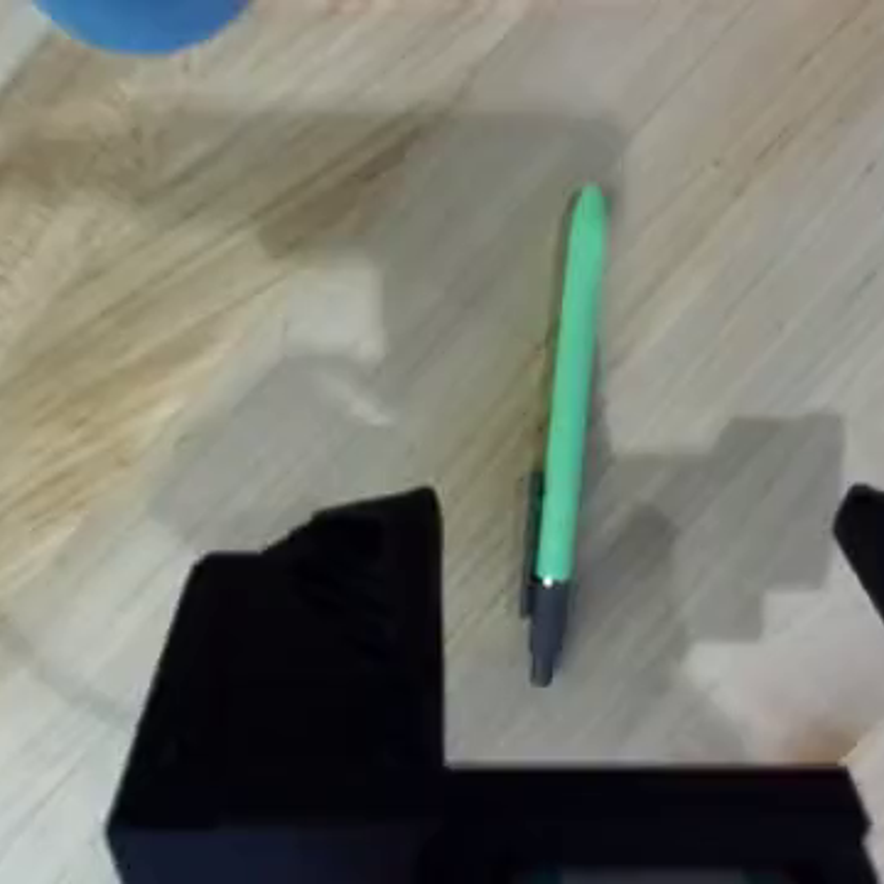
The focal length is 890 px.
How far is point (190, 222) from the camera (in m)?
0.25
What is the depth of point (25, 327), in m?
0.25
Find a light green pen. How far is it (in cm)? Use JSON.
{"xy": [556, 482], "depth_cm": 25.8}
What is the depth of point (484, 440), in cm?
26.3
